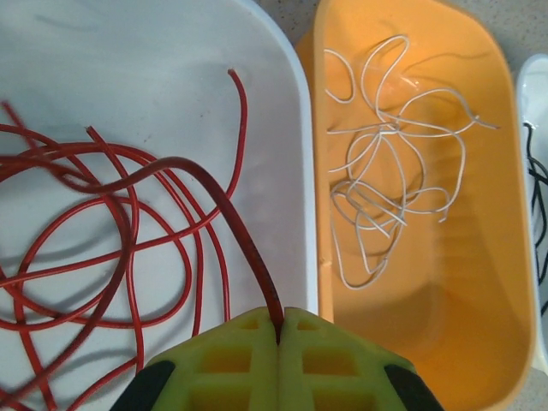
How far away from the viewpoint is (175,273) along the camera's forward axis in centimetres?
17.8

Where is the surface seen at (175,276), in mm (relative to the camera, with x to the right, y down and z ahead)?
(-53, 38, 178)

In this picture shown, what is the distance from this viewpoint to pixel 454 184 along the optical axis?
0.255 metres

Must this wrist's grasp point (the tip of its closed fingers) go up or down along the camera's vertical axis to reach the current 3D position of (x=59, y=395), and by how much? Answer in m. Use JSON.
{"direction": "down", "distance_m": 0.053}

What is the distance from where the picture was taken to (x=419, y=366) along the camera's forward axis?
22.9cm

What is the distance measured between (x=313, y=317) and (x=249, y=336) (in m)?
0.018

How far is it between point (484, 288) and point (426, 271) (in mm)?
39

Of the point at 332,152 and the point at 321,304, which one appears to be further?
the point at 332,152

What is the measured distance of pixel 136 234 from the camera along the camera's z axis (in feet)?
0.557

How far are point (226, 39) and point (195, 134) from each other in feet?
0.175

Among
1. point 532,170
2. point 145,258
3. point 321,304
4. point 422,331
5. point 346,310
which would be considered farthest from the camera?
point 532,170

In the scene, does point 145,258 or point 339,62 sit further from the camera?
point 339,62

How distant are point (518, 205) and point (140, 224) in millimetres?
236

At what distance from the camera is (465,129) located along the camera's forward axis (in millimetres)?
249

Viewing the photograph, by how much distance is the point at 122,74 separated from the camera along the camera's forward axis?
0.175 m

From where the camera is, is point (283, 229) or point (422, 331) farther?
point (422, 331)

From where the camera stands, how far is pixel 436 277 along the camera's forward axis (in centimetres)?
26.0

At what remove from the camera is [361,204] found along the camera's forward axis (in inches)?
9.31

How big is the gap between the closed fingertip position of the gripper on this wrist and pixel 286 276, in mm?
64

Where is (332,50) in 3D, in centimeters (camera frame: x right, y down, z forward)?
(4.0, -10.6, 22.7)

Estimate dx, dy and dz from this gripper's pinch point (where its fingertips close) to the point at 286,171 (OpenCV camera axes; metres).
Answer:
(0.005, -0.050, 0.065)

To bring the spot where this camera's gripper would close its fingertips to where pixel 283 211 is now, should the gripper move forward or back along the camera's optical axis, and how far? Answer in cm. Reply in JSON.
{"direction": "forward", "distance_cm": 6.7}

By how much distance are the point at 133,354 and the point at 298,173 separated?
12.2 centimetres

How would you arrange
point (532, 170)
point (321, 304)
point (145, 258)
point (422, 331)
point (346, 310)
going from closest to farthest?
point (321, 304)
point (145, 258)
point (346, 310)
point (422, 331)
point (532, 170)

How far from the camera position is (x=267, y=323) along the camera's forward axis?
8.0cm

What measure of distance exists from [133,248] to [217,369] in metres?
0.115

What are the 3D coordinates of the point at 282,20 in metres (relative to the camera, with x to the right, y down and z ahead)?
(0.006, -0.126, 0.228)
